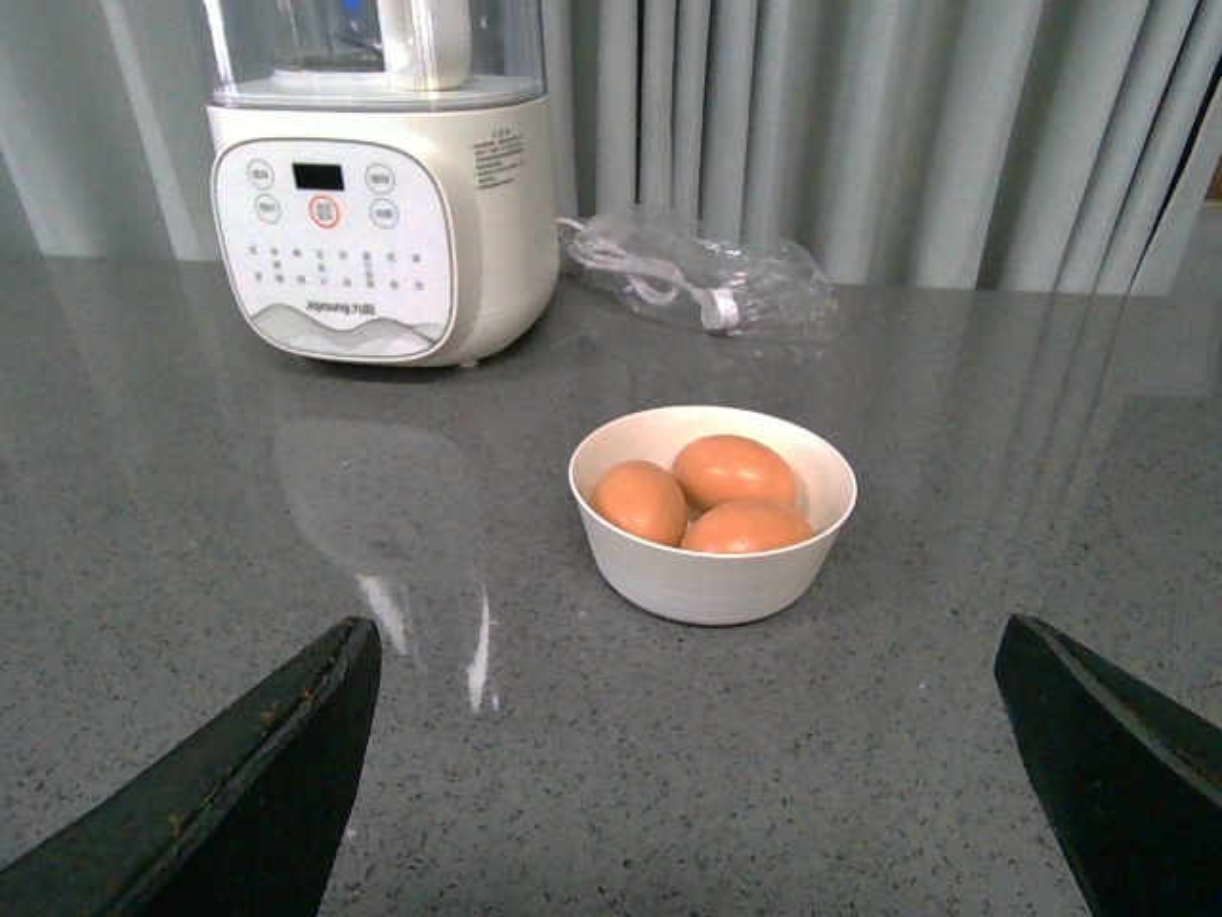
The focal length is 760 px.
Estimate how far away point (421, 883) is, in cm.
21.1
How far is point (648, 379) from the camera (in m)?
0.513
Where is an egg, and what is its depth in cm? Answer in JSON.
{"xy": [734, 469], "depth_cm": 33.2}
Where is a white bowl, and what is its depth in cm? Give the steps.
Pixel: (703, 589)
Edges: (581, 514), (848, 514)
Size in the image = 848 − 581 = 267 px
True size ≈ 10.5 cm
Depth = focal length × true size / size in the image = 760 × 10.5 / 267 = 29.9 cm
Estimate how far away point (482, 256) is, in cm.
45.9
